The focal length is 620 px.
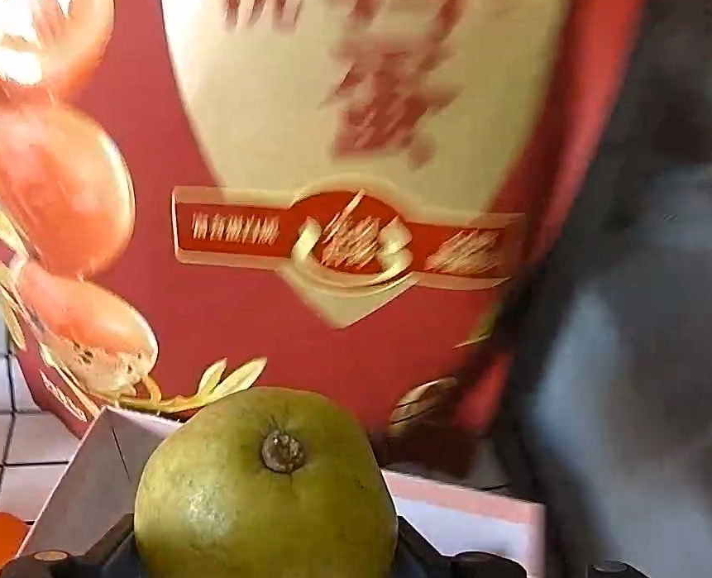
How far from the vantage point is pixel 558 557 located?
259 mm

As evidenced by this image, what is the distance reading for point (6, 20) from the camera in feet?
0.550

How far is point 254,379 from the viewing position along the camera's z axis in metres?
0.242

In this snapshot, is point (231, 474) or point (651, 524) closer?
point (231, 474)

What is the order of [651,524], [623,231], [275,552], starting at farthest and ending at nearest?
[623,231] → [651,524] → [275,552]

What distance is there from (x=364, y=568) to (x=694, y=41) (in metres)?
0.257

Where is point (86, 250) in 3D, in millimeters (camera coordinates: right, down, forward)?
(-99, -17, 213)

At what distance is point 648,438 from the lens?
0.212m

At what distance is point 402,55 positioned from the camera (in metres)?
0.171

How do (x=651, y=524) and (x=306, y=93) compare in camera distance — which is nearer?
(x=306, y=93)

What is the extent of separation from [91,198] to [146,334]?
0.060 m

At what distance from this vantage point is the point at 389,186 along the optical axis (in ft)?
0.634

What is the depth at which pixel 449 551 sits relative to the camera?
255 millimetres

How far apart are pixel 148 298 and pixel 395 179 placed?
0.336 ft

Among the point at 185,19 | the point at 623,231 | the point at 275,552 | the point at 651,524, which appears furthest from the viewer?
the point at 623,231

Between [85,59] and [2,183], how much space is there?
71mm

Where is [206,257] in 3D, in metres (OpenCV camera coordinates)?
(-0.052, -0.011, 0.211)

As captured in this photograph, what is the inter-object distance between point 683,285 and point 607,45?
140 mm

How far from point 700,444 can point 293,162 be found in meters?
0.173

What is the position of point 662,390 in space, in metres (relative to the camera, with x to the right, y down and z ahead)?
(0.120, 0.035, 0.216)

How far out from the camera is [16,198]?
0.211 metres

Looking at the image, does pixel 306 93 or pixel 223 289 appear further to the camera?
pixel 223 289

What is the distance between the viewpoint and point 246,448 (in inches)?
3.87
